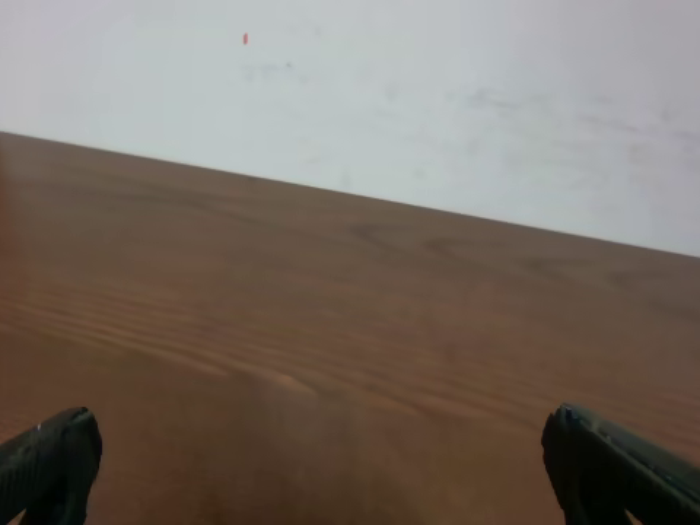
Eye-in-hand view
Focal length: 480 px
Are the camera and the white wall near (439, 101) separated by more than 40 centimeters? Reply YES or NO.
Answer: YES
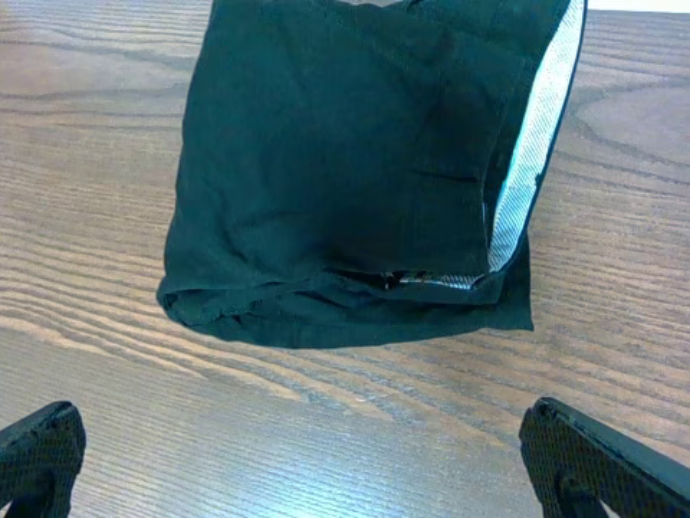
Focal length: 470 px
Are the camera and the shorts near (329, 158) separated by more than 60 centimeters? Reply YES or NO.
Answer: NO
